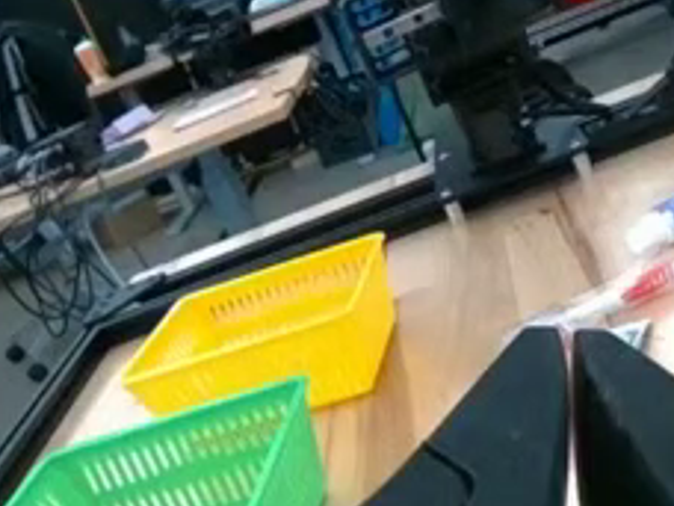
Roughly how far is pixel (625, 48) from pixel (232, 105) in the actual scene? Tell me briefly.
The actual distance between pixel (625, 48) and pixel (232, 105) is close to 211 centimeters.
Need depth of pixel (60, 264) from the camera. Tell me briefly.
From the lens, pixel (60, 264) is about 383 centimeters away.
Need the closer of pixel (270, 288) and pixel (320, 430) to the camera. Tell me briefly.
Of pixel (270, 288) and pixel (320, 430), nearest the camera position is pixel (320, 430).
Find the distance between pixel (625, 48) and the camera. Tell me briefly.
The estimated depth of pixel (625, 48) from the camera is 386 centimeters.
Depth to pixel (232, 105), please. Tell me briefly.
The estimated depth of pixel (232, 105) from the camera is 242 centimeters.
distance pixel (60, 264) and pixel (285, 25)
Tell me briefly.
A string stretched from pixel (60, 264) to pixel (285, 25) would measure 127 centimeters.
Can you tell how far pixel (285, 25) is from the camera? Tell me briefly.
The camera sees pixel (285, 25) at a depth of 389 centimeters.
